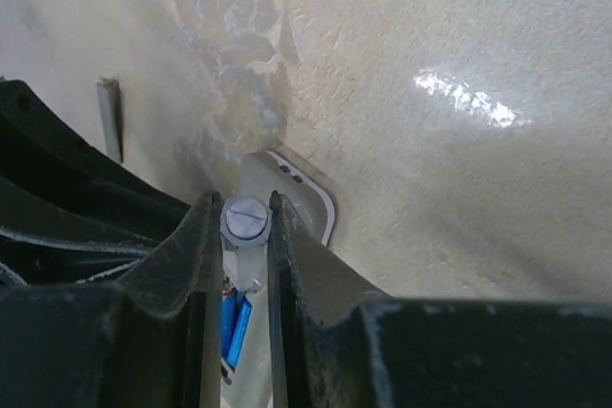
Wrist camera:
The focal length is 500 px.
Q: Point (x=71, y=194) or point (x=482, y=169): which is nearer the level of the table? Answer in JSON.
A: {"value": "point (x=482, y=169)"}
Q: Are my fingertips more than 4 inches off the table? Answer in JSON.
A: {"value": false}
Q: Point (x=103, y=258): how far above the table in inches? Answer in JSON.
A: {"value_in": 2.6}
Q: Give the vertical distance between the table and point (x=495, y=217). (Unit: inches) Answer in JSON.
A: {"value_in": 0.0}
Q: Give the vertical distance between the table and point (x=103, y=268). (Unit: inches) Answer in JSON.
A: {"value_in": 2.6}
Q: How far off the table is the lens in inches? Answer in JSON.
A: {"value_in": 5.5}
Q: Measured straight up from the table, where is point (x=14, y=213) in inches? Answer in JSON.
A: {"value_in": 3.9}
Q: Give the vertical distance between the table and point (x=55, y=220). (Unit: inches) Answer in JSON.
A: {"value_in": 3.3}
